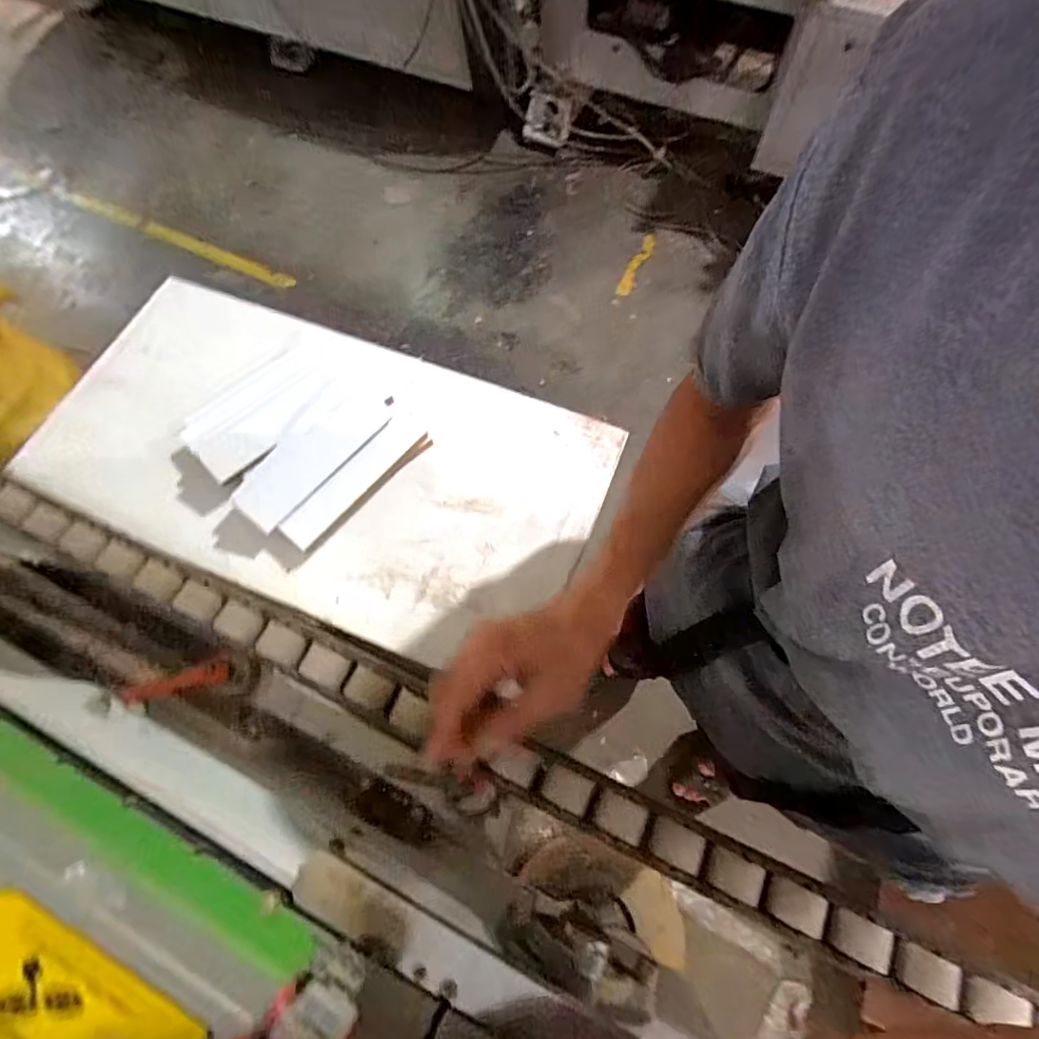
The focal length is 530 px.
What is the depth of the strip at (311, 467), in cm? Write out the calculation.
Opposite edges: (243, 516), (380, 389)
Actual size ≈ 21.1 cm
Size in pixels = √((380 − 243)² + (516 − 389)²) = 187 px
Distance from the camera = focal length × actual size ÷ size in pixels = 530 × 21.1 ÷ 187 = 59.8 cm
